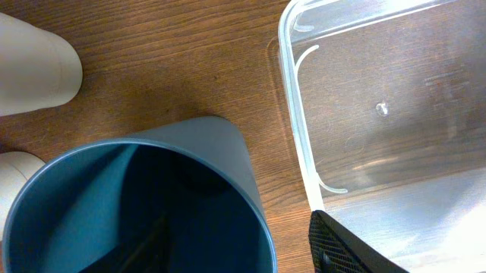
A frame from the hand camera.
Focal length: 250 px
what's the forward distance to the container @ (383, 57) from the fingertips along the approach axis 16.4 centimeters in the pointing direction.
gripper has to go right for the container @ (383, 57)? yep
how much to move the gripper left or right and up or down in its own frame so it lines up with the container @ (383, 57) Shift 12.9 centimeters to the right and 3.9 centimeters up.
